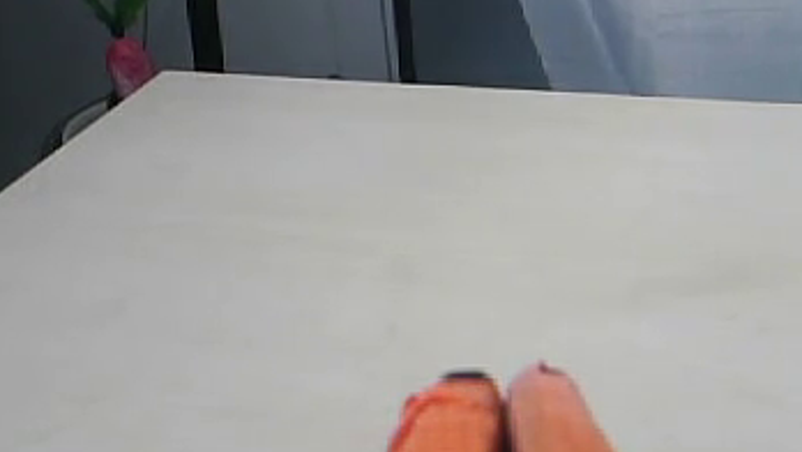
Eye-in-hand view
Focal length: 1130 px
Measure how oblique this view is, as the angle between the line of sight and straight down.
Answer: 60 deg.
